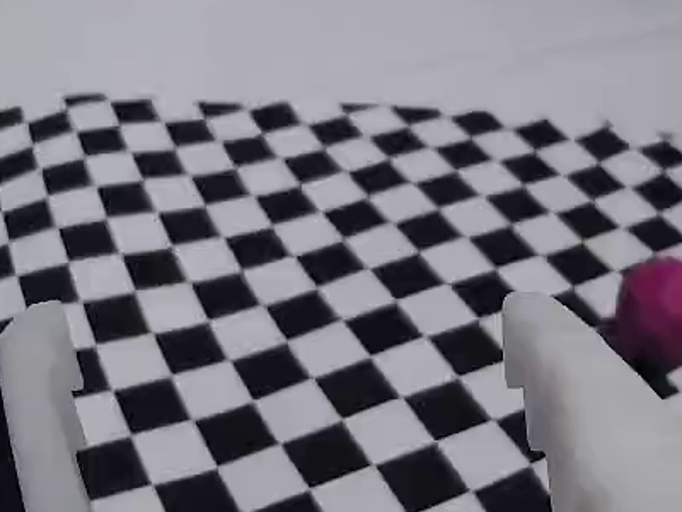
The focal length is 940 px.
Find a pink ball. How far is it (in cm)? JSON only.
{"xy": [665, 299], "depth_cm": 28.1}
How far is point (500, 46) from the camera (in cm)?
48.8
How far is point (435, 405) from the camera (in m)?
0.276
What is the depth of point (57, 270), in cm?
31.1
